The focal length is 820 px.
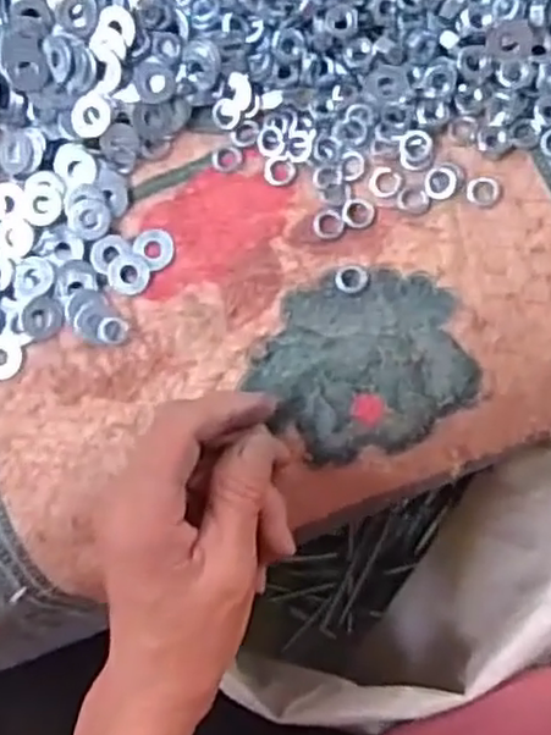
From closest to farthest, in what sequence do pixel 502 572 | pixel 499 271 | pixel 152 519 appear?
pixel 152 519 < pixel 499 271 < pixel 502 572

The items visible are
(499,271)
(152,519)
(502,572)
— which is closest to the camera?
(152,519)

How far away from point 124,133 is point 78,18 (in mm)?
52

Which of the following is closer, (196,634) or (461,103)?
(196,634)

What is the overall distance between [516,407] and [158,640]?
7.01 inches

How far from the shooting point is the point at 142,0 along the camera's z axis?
1.144ft

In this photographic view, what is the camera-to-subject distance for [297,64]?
35.4cm

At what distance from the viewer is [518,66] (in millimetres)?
342

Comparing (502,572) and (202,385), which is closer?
(202,385)

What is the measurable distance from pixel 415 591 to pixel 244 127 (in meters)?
0.329

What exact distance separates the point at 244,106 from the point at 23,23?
0.105 meters

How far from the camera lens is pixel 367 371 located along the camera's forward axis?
13.68 inches

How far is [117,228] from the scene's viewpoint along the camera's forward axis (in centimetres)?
36.4

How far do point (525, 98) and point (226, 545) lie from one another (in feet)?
0.724

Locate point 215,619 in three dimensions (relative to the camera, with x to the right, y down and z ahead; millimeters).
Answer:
(-22, 93, 310)

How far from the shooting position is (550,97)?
0.343 metres

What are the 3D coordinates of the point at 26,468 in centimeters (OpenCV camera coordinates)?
(-10.7, 4.3, 35.4)

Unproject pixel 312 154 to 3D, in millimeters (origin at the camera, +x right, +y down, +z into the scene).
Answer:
(16, -94, 359)

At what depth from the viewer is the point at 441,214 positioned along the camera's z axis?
0.349 meters

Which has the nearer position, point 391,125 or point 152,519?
point 152,519

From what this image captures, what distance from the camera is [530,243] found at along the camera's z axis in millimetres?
341

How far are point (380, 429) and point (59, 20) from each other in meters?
0.227

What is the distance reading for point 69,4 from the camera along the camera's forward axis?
0.349m
